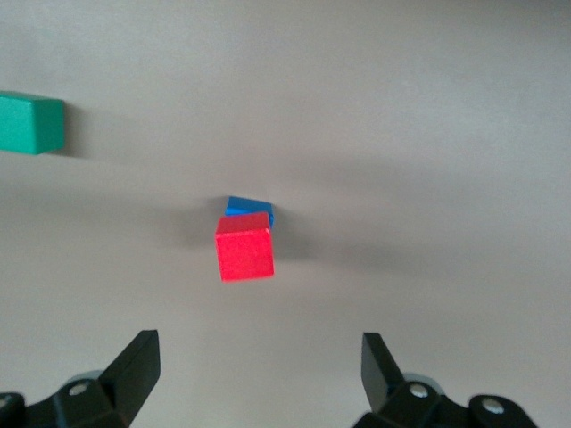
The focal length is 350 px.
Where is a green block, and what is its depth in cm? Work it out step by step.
Location: (30, 118)
Endpoints: (32, 95), (32, 153)
Apparent span = 153 - 95 = 58 px
Real span ≈ 5.2 cm
Depth = focal length * real span / apparent span = 350 * 5.2 / 58 = 31.4 cm
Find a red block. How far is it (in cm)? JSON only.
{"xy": [243, 236], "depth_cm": 31.9}
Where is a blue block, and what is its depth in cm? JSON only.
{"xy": [238, 205], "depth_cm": 37.8}
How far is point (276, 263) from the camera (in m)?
0.427
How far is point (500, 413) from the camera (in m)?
0.093
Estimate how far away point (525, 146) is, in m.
0.408
